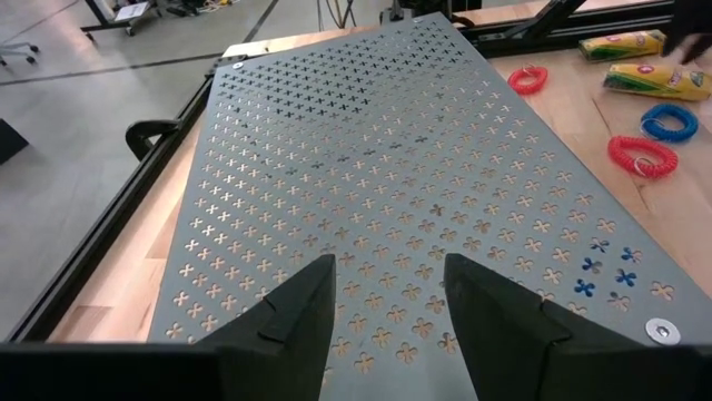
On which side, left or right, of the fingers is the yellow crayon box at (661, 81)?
Horizontally, the yellow crayon box at (661, 81) is offset from the gripper to the right.

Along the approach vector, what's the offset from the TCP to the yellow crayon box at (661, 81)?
The along-axis distance from the fingertips to the yellow crayon box at (661, 81) works out to 31.3 centimeters.

